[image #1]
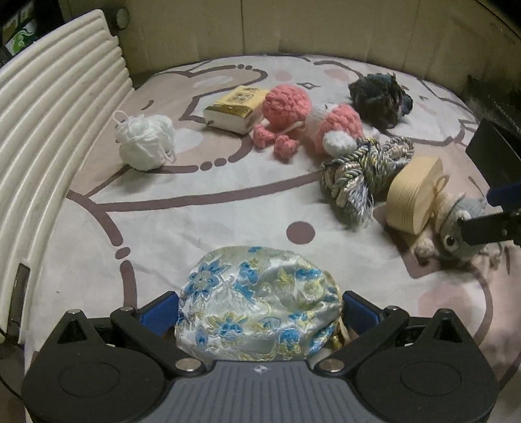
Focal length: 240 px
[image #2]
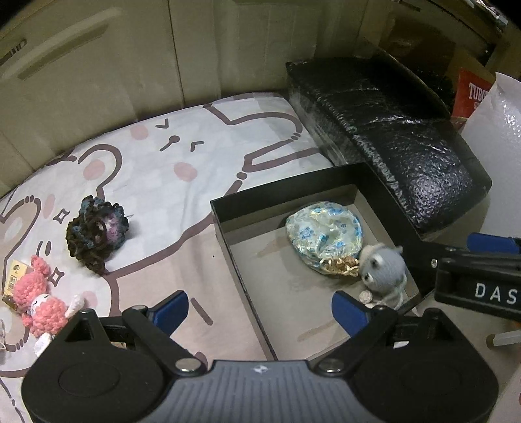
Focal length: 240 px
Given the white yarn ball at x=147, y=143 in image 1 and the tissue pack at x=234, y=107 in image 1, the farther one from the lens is the tissue pack.
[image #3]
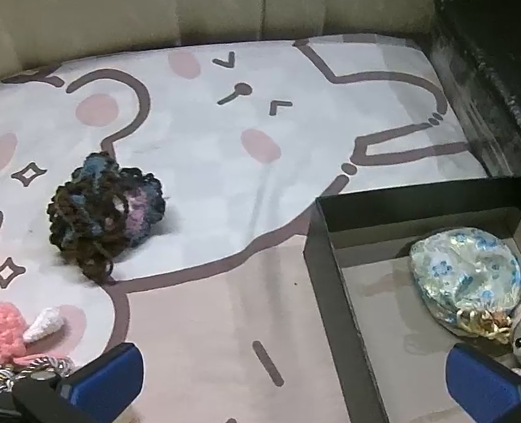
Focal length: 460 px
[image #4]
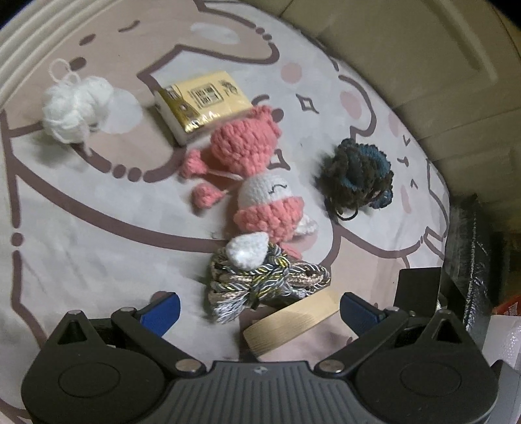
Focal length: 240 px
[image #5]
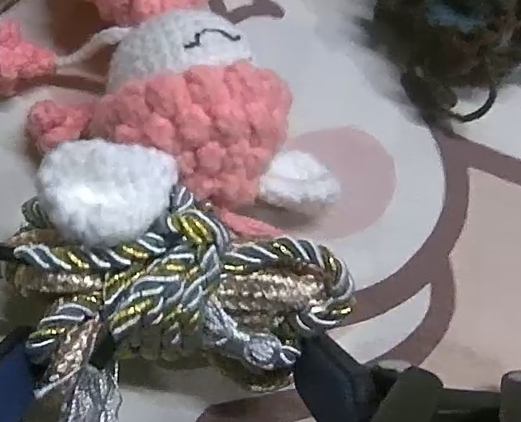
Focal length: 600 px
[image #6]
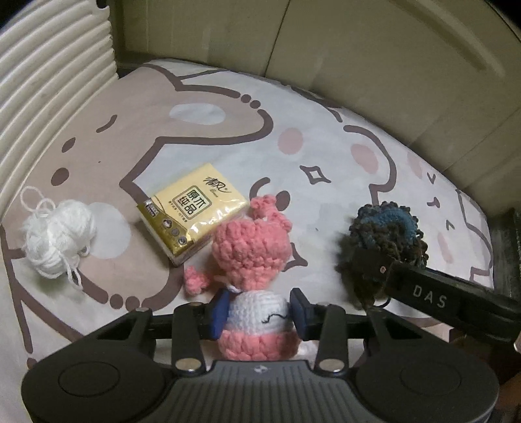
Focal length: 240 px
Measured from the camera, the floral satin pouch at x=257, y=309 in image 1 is 114 mm away.
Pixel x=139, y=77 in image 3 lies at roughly 459 mm from the camera.
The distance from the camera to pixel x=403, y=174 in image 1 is 157 mm.
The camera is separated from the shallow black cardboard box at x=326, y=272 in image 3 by 292 mm.
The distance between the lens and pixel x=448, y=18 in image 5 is 196 mm.
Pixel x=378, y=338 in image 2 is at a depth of 72 mm.
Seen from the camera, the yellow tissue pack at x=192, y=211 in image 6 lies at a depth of 176 mm.
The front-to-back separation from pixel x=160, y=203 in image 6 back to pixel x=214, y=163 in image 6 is 56 mm.
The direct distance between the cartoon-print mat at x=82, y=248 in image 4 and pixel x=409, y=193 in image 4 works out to 450 mm.
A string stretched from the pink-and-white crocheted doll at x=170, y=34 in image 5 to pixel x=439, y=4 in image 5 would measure 103 mm.
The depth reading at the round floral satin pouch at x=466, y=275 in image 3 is 310 mm.
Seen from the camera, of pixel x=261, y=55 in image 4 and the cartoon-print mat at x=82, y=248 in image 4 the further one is pixel x=261, y=55 in image 4.
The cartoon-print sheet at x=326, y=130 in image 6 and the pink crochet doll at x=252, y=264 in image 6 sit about 227 mm from each other.
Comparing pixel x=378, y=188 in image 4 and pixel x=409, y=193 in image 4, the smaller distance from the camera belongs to pixel x=378, y=188 in image 4.
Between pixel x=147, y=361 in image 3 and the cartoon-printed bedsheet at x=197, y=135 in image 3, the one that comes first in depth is pixel x=147, y=361 in image 3.
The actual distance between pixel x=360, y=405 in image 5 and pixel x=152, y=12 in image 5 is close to 119 mm.
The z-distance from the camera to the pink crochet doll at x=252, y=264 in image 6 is 148 mm.
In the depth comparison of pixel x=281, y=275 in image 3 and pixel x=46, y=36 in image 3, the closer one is pixel x=281, y=275 in image 3.
